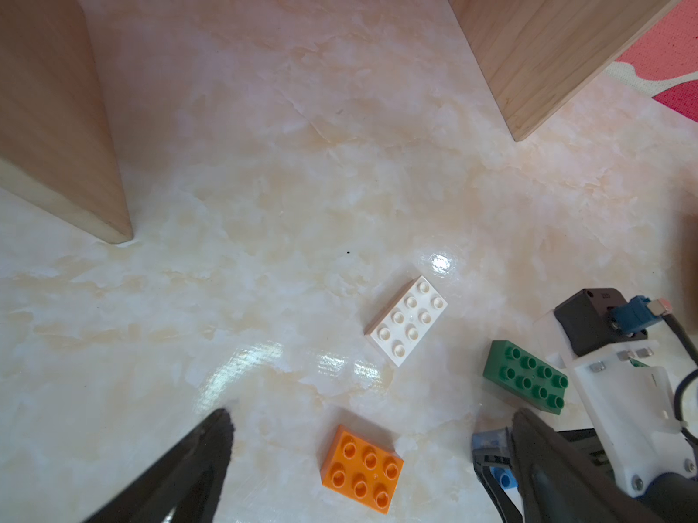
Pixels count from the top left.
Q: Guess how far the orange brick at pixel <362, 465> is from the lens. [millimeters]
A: 195
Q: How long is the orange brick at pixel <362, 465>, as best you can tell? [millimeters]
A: 51
